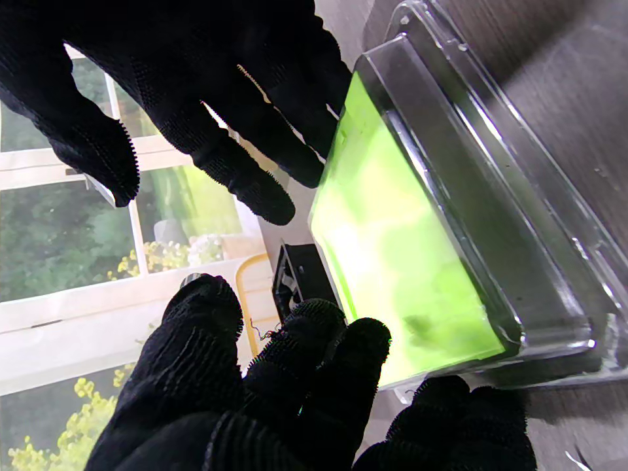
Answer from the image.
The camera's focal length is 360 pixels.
| camera-to-point (485, 114) distance | 11.2 centimeters |
| deeper of point (416, 256) and point (352, 206) | Point (352, 206) |
| excess range of point (125, 63) relative to point (444, 260) | 2.2 centimeters |
